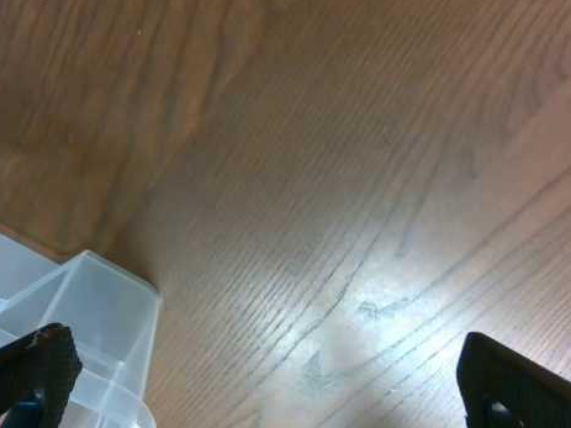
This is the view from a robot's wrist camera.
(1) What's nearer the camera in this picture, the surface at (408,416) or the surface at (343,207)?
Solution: Closer: the surface at (343,207)
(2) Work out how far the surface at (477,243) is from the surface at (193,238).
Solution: About 21.5 cm apart.
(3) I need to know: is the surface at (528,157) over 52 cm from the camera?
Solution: no
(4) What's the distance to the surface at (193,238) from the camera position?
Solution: That's 28.8 cm.
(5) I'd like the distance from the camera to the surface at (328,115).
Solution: Roughly 27.3 cm from the viewpoint.
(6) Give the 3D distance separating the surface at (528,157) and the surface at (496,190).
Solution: 3.1 cm
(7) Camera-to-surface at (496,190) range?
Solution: Roughly 30.2 cm.
